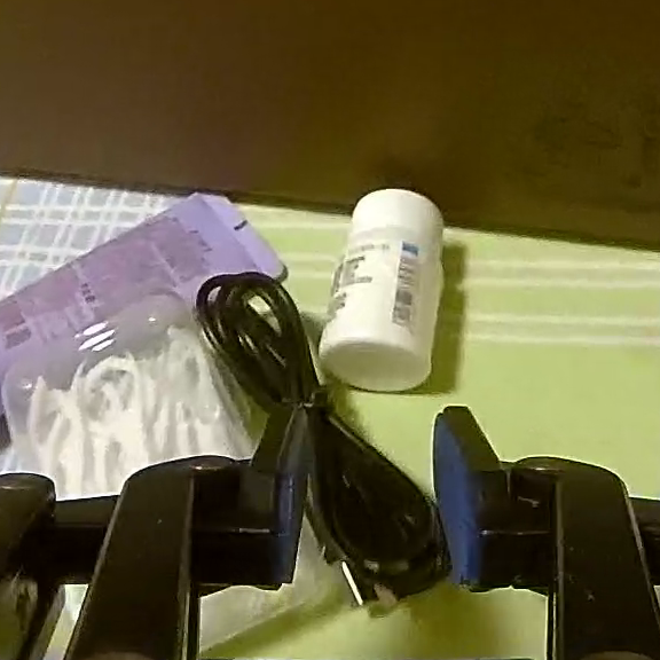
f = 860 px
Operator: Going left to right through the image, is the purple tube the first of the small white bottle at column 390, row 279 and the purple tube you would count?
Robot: yes
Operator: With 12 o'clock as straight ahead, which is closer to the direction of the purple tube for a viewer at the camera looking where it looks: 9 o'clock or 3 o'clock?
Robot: 9 o'clock
